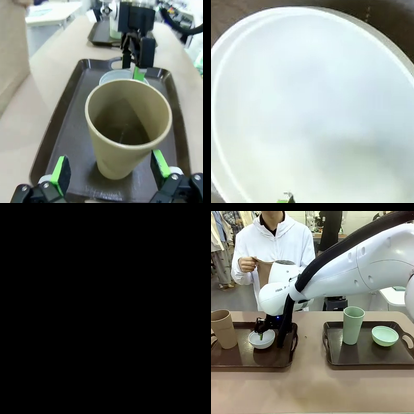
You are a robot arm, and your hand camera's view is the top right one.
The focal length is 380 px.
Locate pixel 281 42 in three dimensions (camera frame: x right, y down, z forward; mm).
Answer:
(-15, -27, 173)

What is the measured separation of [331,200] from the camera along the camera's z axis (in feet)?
0.613

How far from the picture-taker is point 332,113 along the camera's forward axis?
190 millimetres

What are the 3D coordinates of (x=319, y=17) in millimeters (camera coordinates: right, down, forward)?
(2, -31, 138)

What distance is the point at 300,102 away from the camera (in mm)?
195

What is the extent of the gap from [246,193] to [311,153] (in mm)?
39

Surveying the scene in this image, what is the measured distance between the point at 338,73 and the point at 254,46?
0.142 ft

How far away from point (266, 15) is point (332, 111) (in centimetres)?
6.6

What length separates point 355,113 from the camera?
0.606 feet

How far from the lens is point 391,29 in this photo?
0.575ft

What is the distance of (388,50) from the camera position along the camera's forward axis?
0.124 m

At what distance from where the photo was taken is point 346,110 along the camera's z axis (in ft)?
0.613

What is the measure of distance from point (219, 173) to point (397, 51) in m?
0.107

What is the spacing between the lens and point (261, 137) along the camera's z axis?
0.637ft

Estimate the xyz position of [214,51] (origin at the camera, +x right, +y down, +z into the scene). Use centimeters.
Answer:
(-4.2, -2.1, 15.8)

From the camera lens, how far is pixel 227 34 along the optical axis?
152mm

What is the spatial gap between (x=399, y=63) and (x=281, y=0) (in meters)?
0.096
